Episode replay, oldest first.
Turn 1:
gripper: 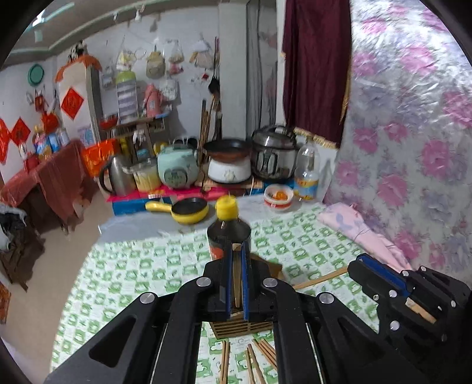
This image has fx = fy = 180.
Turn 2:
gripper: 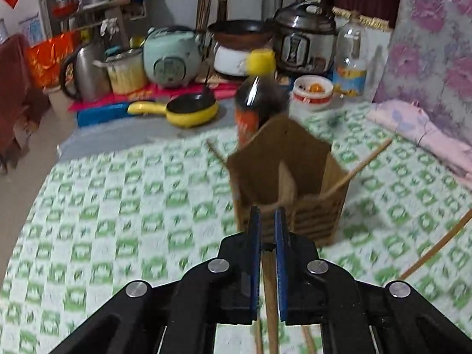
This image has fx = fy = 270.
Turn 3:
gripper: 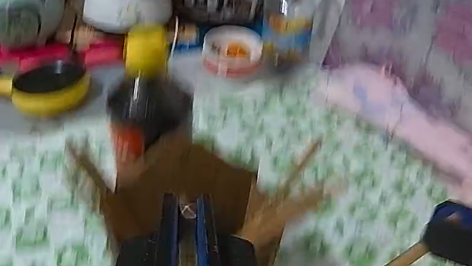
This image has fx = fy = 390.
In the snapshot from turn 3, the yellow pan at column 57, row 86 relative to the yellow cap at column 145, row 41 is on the left.
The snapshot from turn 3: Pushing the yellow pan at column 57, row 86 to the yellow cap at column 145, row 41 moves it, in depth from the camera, closer
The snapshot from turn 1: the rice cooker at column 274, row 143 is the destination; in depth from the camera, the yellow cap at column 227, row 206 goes farther
